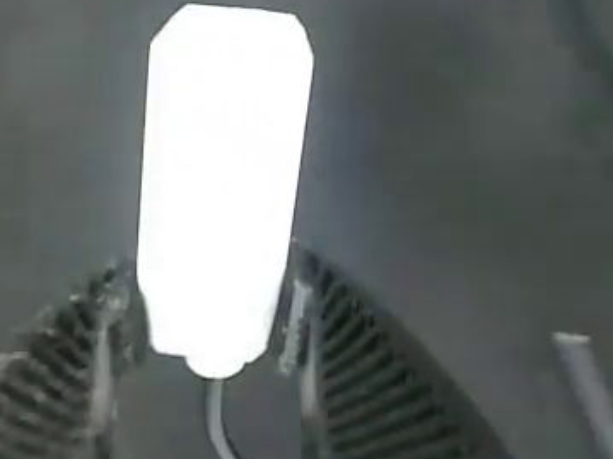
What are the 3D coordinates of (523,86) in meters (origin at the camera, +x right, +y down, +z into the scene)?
(0.049, -0.032, 0.175)

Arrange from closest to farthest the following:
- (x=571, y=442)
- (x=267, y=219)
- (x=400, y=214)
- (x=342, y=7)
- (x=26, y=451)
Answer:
(x=26, y=451)
(x=267, y=219)
(x=342, y=7)
(x=400, y=214)
(x=571, y=442)

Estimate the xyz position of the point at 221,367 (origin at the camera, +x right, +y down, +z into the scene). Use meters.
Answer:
(-0.014, 0.023, 0.129)

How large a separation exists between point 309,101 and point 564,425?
0.379 ft

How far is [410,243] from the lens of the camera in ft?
0.632

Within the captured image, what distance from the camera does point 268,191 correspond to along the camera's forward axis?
0.386ft

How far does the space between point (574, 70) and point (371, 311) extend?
0.300 feet

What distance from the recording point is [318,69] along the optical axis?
172mm

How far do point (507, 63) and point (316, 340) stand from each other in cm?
9.3

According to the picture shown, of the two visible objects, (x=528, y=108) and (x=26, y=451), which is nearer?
(x=26, y=451)

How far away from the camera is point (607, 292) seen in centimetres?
20.0

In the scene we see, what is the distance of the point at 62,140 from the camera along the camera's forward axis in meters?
0.174

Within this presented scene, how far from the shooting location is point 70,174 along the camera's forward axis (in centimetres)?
17.8

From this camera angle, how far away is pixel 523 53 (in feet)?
0.567

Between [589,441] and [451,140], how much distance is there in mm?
99

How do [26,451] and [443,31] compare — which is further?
[443,31]

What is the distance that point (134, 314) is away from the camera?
4.61 inches
